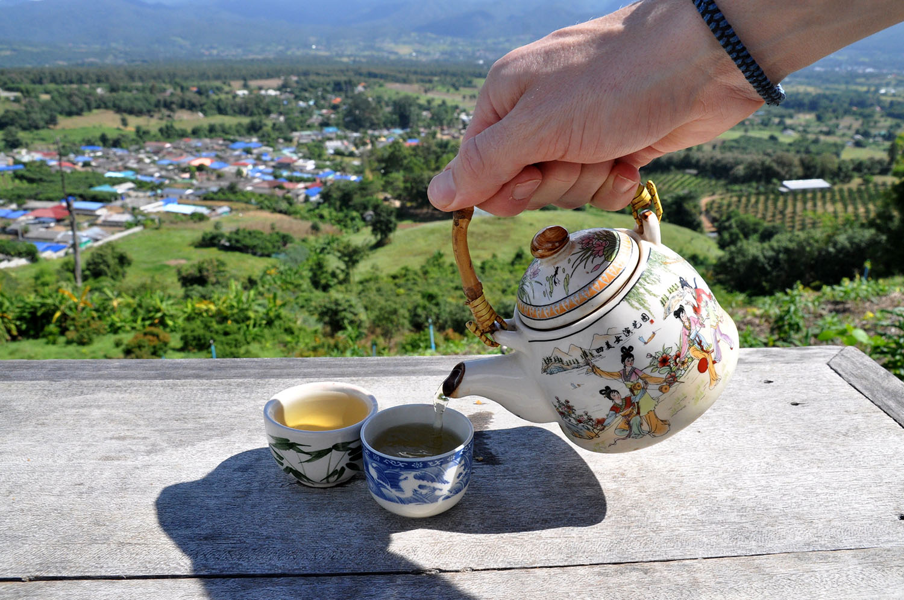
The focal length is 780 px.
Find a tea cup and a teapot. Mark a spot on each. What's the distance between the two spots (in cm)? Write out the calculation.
Tea cup: pixel (419, 471), depth ≈ 45.1 cm
Teapot: pixel (599, 334), depth ≈ 43.5 cm
Difference in the image plane ≈ 12.9 cm
Depth difference = 45.1 - 43.5 = 1.6 cm
Distance = √(difference in the image plane² + depth difference²) = √(12.9² + 1.6²) = 13.0 cm
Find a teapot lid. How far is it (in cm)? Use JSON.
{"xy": [574, 274], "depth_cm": 45.3}
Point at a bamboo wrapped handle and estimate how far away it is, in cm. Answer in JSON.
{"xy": [537, 249], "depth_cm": 47.0}
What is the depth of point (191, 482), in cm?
52.2
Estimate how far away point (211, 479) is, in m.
0.53
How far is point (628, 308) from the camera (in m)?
0.44
